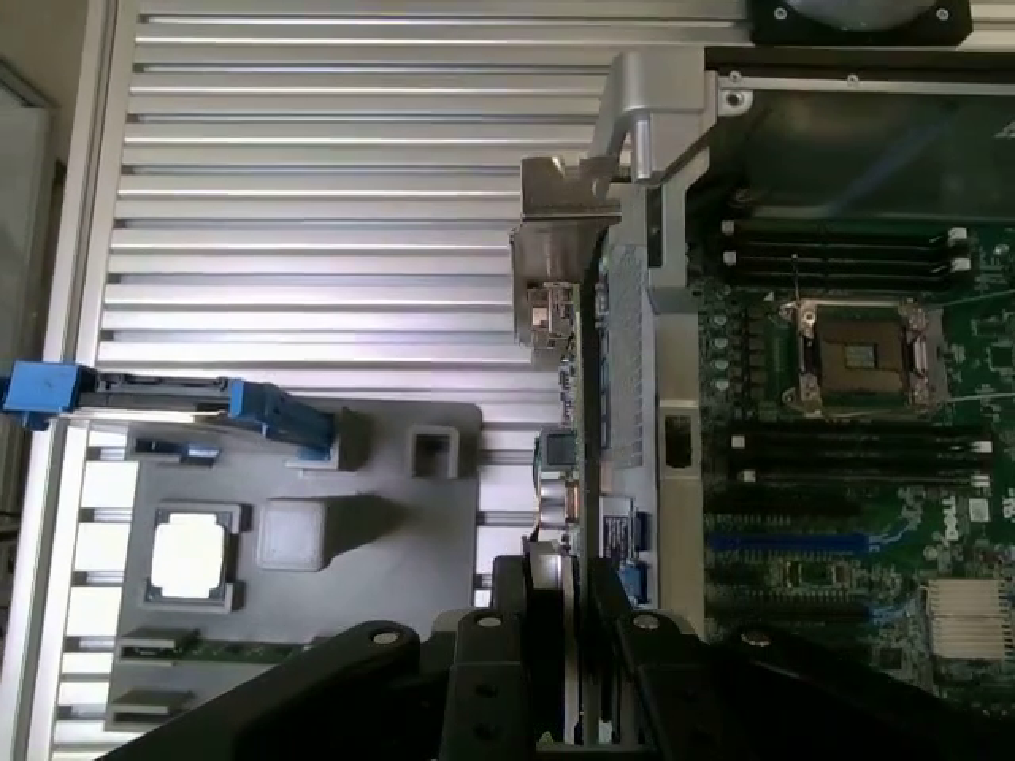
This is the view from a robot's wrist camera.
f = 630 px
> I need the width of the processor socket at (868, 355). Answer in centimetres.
Close to 9.0 cm.
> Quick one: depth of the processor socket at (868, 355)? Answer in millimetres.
The camera is 391 mm from the processor socket at (868, 355).
